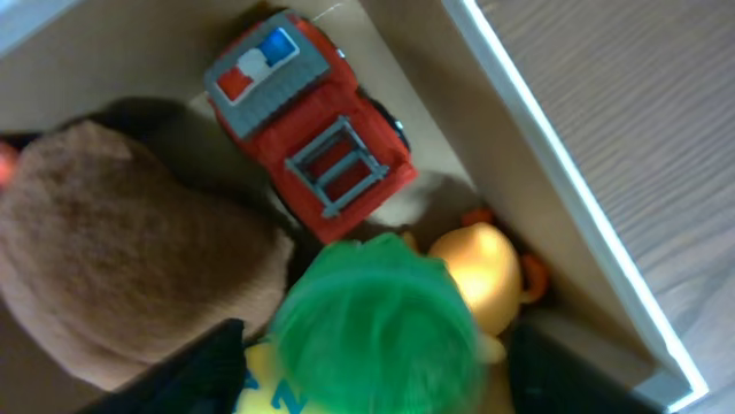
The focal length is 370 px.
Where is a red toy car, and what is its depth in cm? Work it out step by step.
Location: (300, 116)
Endpoints: (241, 38), (377, 206)
Size in pixels = √((377 - 241)² + (206 - 38)²) = 216 px
True size ≈ 7.7 cm
Depth = focal length × true size / size in pixels = 370 × 7.7 / 216 = 13.2 cm
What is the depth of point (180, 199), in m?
0.137
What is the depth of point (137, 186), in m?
0.130
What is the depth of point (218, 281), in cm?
12.8
